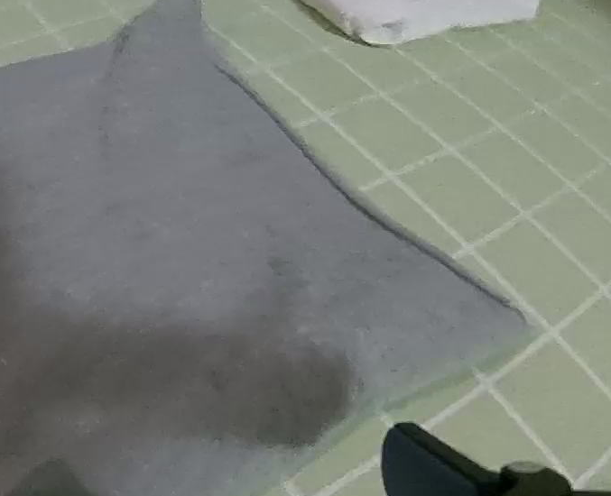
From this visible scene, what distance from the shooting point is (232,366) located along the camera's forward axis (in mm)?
208

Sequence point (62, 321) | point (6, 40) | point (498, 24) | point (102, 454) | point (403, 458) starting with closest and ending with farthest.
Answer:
point (403, 458)
point (102, 454)
point (62, 321)
point (6, 40)
point (498, 24)

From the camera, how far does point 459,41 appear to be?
0.377 m

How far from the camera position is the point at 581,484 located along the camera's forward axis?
0.197 metres

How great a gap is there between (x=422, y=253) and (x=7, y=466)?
16.5 centimetres

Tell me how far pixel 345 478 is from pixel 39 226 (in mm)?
143

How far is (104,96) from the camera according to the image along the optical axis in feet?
0.976

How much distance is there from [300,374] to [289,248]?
0.054 metres

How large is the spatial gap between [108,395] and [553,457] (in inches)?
5.68

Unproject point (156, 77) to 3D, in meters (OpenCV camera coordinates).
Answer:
(-0.070, -0.083, 0.313)

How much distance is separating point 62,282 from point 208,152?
0.088 meters

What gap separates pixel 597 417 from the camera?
216 mm

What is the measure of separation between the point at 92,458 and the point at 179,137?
5.94 inches

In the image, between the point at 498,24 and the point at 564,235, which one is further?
the point at 498,24

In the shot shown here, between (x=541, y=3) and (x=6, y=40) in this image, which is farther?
(x=541, y=3)

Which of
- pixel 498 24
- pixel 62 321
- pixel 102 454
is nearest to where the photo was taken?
pixel 102 454

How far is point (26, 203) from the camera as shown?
245 millimetres

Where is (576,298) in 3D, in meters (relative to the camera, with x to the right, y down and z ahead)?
(0.109, 0.019, 0.252)

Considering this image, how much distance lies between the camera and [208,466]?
18.4 cm

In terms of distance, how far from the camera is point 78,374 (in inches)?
7.75

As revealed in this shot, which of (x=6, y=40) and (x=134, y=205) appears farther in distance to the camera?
(x=6, y=40)

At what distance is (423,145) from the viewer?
0.303 metres

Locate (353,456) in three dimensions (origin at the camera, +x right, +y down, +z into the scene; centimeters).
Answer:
(1.6, 6.2, 19.4)
